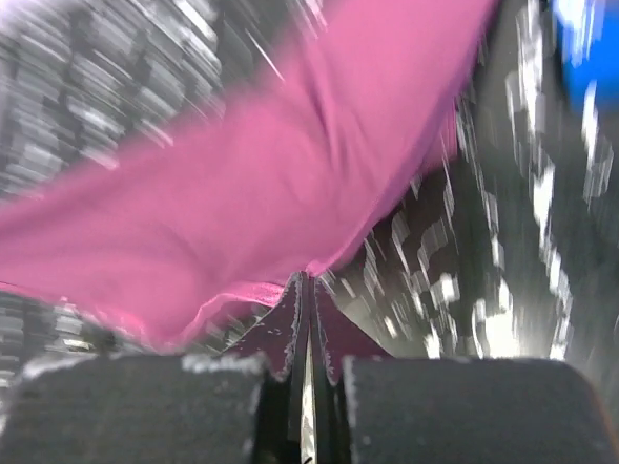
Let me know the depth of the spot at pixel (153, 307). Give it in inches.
It's roughly 16.1 inches from the lens.

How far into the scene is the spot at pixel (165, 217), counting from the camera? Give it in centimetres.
41.8 centimetres or so.

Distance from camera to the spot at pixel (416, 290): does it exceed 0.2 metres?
yes

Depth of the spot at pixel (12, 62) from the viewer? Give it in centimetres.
The depth is 61.1 centimetres.

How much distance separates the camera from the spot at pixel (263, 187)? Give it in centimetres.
Approximately 39.4 centimetres.

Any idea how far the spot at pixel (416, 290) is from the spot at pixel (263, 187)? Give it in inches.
About 6.7 inches.

